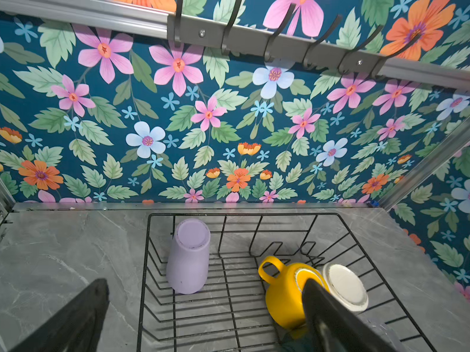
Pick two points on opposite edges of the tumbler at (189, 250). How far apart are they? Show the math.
Physical span: about 14.7 cm
Edges: (184, 294), (193, 218)
Span in the image = sqrt((193 - 184)^2 + (294 - 218)^2) = 77 px
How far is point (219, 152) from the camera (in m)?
0.502
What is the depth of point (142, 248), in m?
0.459
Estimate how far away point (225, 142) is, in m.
0.486
